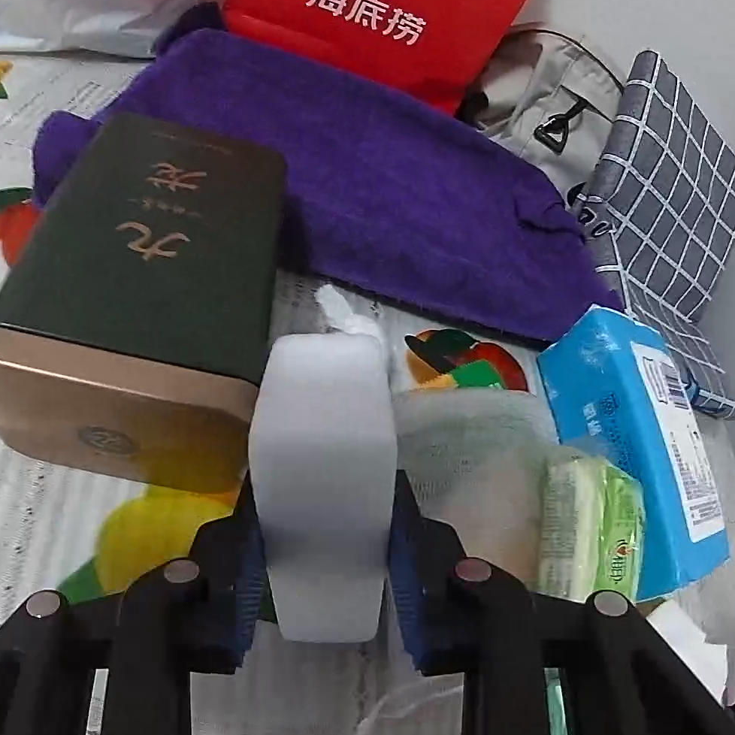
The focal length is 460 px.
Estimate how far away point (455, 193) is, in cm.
32.8
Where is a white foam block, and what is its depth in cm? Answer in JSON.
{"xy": [322, 436], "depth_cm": 8.8}
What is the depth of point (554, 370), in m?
0.247
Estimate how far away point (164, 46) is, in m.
0.280
